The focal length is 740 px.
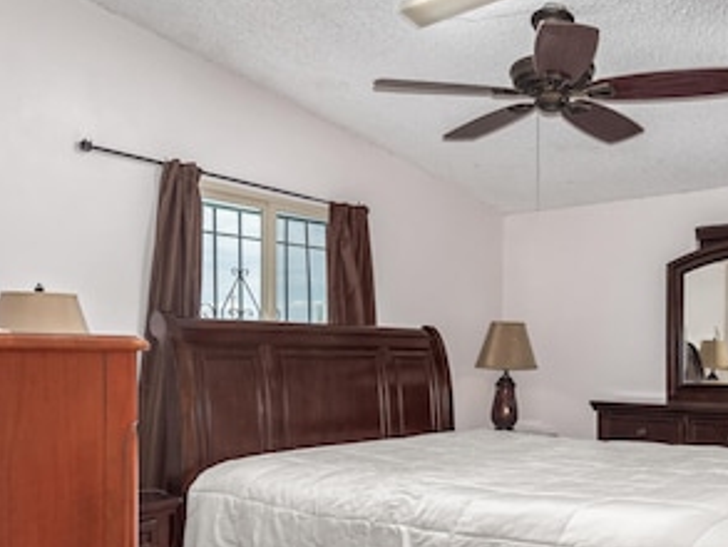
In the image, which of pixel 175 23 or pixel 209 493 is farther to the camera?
pixel 175 23

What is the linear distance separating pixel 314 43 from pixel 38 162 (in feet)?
4.35

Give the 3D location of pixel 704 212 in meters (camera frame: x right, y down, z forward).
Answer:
(2.21, -0.39, 4.61)

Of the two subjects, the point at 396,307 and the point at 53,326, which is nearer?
the point at 53,326

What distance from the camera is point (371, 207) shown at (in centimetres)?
479

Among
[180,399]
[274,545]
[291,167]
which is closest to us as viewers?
[274,545]

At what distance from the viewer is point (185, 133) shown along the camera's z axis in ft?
13.0

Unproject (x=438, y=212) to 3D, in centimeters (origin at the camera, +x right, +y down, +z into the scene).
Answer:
(55, -41, 523)

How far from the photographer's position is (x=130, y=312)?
3697 millimetres

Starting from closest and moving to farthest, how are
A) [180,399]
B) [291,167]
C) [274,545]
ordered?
[274,545], [180,399], [291,167]

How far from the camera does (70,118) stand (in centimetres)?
358

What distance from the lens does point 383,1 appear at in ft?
10.7

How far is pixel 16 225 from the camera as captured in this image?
11.1ft

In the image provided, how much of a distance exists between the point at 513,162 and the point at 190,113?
6.53 feet

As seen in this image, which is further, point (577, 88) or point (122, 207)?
point (122, 207)

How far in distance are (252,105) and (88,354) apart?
3.14m

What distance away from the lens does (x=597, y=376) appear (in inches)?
200

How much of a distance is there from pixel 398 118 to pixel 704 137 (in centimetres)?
173

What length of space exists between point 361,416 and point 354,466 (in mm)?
1175

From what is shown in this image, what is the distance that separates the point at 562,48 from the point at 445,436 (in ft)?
7.15

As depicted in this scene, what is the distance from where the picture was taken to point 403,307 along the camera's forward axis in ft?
16.1

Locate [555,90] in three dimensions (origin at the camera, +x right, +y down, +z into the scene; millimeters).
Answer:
(696, -645, 2667)

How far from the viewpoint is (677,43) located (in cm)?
314
